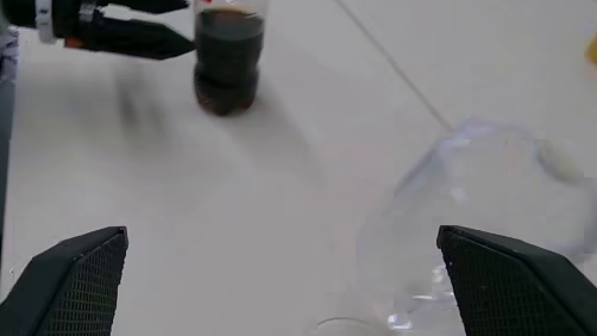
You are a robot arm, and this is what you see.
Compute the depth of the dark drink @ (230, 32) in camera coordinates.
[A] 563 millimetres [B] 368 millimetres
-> B
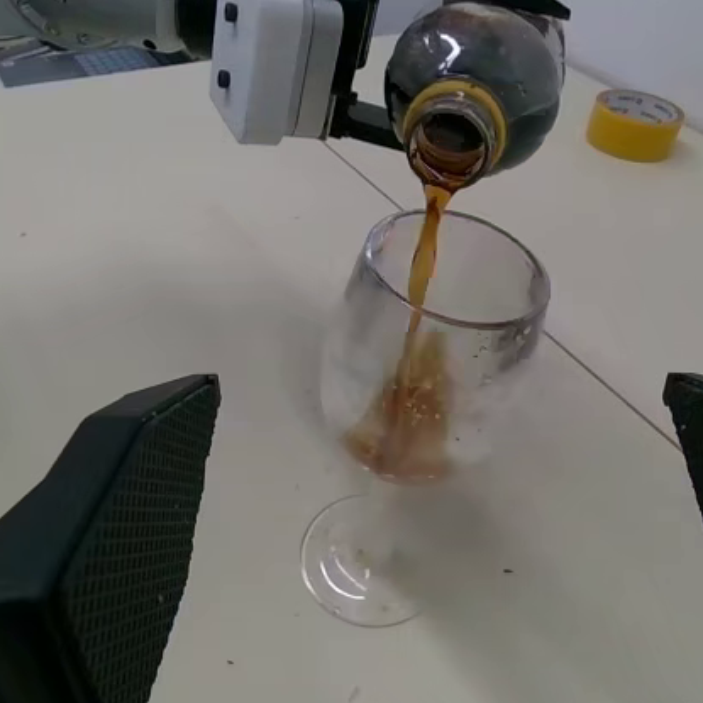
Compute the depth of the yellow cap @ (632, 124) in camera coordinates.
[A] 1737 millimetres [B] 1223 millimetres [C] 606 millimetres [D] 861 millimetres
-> C
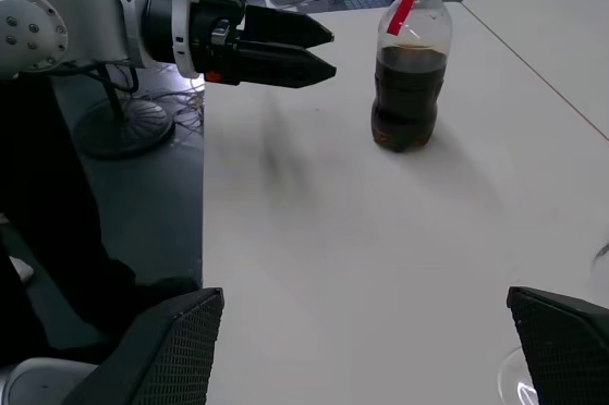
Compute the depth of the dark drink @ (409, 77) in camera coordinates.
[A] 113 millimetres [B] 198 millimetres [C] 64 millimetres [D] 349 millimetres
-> D
